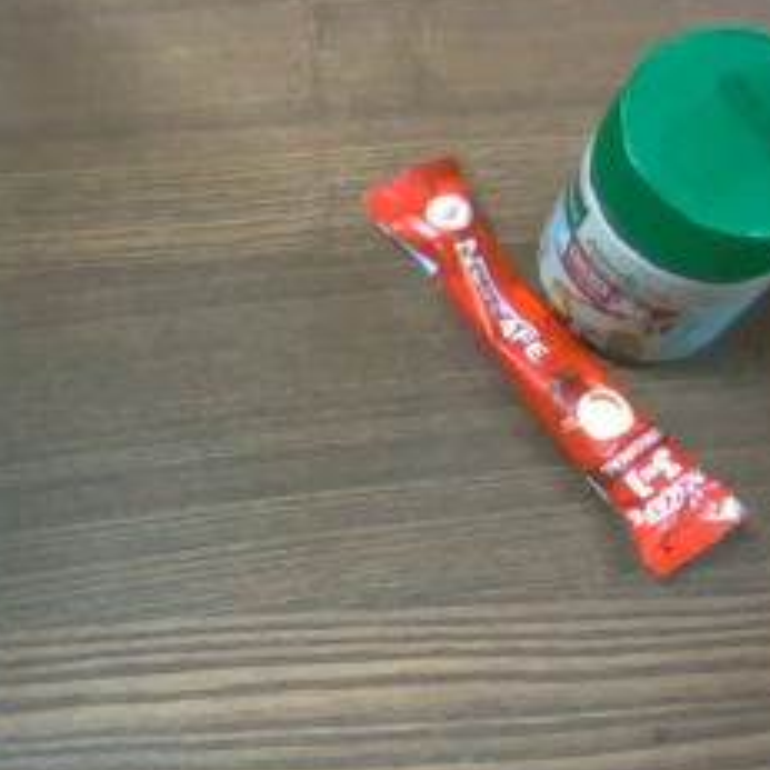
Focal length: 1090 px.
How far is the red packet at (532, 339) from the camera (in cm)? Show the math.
Physical size ≈ 15.5 cm
Endpoints: (396, 177), (706, 548)
Size in pixels = √((706 − 396)² + (548 − 177)²) = 483 px
Depth = focal length × physical size ÷ size in pixels = 1090 × 15.5 ÷ 483 = 35.0 cm
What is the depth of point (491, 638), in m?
0.323
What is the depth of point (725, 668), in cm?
32.2
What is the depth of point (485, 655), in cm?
32.1
